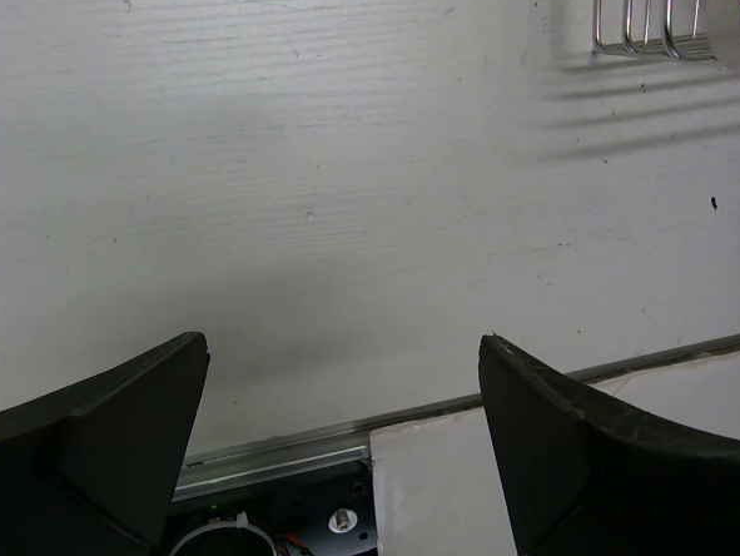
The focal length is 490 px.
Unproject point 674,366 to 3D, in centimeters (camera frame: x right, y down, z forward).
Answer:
(22.4, 6.5, 36.2)

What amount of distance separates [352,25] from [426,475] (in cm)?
27.5

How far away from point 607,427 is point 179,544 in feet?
0.919

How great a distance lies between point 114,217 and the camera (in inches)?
9.39

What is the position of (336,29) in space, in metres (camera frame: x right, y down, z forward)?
(-0.017, -0.121, 0.240)

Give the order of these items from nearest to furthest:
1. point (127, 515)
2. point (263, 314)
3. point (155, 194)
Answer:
point (127, 515) < point (155, 194) < point (263, 314)

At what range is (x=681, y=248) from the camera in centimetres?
33.5

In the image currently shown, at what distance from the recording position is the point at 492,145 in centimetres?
27.8

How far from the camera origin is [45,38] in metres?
0.211

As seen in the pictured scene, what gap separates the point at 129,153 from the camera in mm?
232

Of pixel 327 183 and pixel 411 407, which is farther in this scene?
pixel 411 407

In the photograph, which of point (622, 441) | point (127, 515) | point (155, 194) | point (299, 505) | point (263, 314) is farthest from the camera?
point (299, 505)

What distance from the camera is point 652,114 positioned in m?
0.299

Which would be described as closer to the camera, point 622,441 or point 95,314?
point 622,441

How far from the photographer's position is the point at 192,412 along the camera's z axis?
0.442 ft

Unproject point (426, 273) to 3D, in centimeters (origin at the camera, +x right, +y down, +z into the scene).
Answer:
(3.3, -0.2, 29.0)

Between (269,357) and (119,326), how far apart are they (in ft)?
0.268

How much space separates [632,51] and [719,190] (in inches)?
4.72

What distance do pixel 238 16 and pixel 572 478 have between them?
233 mm

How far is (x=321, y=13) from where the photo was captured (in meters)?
0.237

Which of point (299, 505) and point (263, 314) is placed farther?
point (299, 505)

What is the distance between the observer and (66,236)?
0.236 m

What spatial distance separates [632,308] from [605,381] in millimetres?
55
